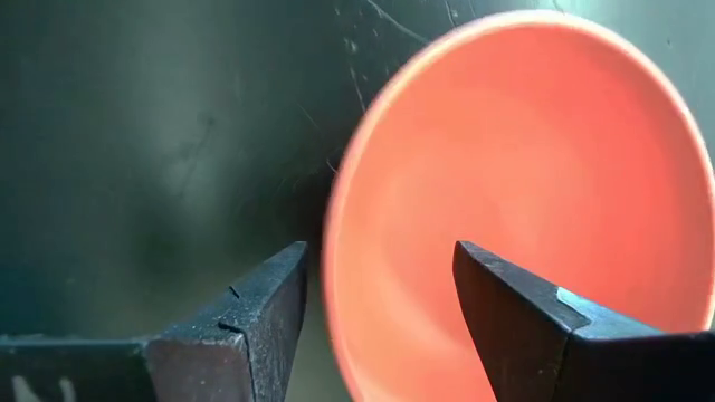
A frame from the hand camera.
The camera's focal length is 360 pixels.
Input: How far left or right of the fingertips is the red bowl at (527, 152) in m?
Output: Right by 0.065m
Input: Based on the wrist camera image, which vertical direction must the end effector shift to point directly at the red bowl?
Output: Up
Input: How far must the jaws travel forward to reach the level of the red bowl in m?
Output: About 0.062m
